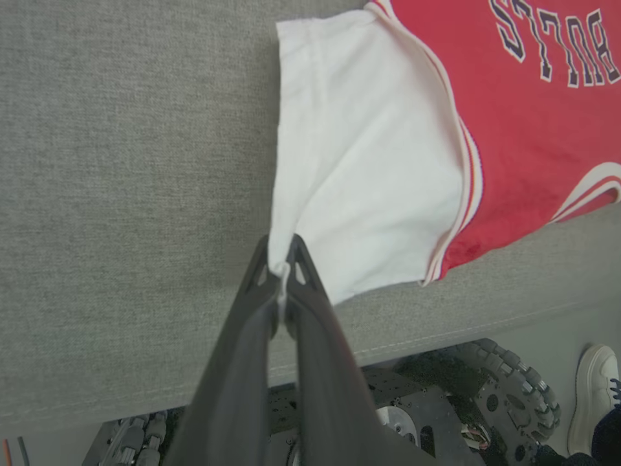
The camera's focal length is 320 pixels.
**Question:** How far is the surface at (455, 309) from me, looking through this camera?
**Answer:** around 0.206 meters

**Question:** I want to know how far the surface at (355, 39) is from the camera.
**Answer:** around 0.148 meters

**Question:** Report the point-to-point distance between the surface at (612, 340) and the surface at (22, 269).
**Answer:** around 0.867 meters

